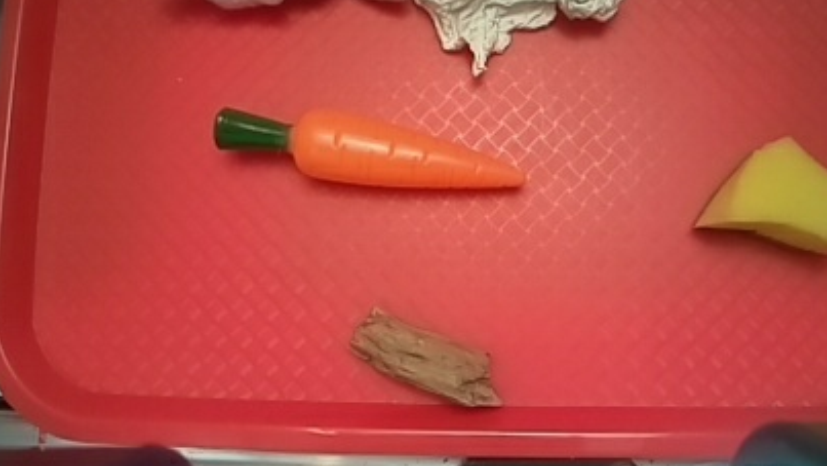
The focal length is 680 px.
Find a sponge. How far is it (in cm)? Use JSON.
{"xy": [780, 198], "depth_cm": 27.2}
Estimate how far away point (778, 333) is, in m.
0.288
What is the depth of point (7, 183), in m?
0.291
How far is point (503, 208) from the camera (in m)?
0.295
